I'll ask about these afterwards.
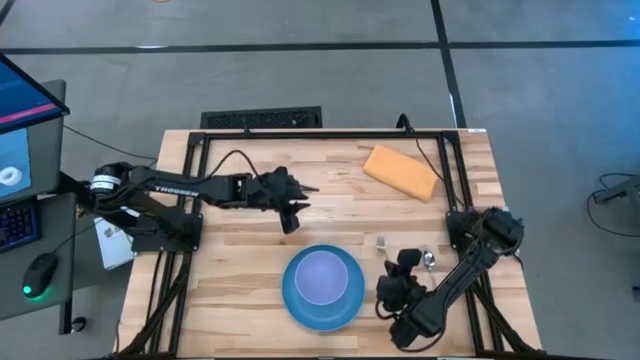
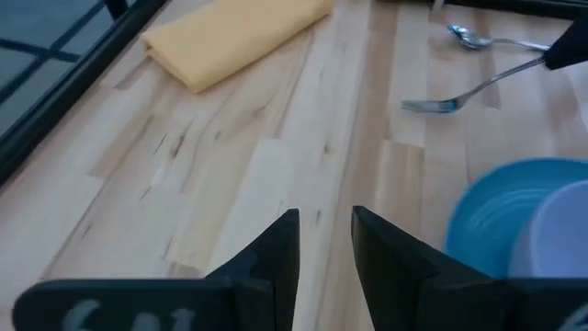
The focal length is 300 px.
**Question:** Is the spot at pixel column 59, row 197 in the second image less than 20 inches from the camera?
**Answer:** Yep.

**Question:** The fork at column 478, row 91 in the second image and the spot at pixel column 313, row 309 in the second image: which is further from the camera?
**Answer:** The fork at column 478, row 91 in the second image.

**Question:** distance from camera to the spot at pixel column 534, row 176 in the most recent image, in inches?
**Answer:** Approximately 11 inches.

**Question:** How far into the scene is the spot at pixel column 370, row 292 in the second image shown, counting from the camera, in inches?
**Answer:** Approximately 3 inches.

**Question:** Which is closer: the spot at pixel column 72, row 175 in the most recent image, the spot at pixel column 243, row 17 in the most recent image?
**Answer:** The spot at pixel column 72, row 175 in the most recent image.

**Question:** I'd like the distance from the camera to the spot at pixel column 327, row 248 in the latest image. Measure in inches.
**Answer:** Approximately 10 inches.

